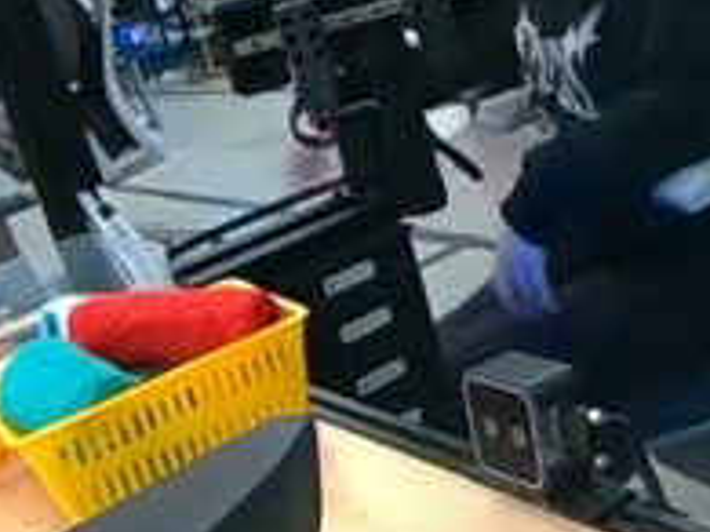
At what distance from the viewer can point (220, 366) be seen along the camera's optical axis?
598mm

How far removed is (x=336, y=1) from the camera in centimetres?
79.0

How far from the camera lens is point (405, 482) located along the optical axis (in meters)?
0.531

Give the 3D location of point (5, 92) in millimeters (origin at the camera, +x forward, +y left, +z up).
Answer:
(811, 225, 114)

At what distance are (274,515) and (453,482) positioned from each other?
0.433m

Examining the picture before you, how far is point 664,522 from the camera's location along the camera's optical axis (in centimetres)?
43.8

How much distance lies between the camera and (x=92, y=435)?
0.571 m

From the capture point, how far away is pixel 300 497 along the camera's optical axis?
10.1 centimetres

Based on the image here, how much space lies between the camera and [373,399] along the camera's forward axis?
0.965 m

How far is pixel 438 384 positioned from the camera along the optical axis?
991 mm

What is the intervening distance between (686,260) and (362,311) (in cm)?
26.7

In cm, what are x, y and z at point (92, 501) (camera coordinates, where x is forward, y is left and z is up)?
(58.3, 12.1, -11.1)

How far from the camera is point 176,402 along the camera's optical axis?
1.931 feet

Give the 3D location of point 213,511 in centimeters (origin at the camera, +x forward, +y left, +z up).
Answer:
(8.4, 0.9, -1.7)
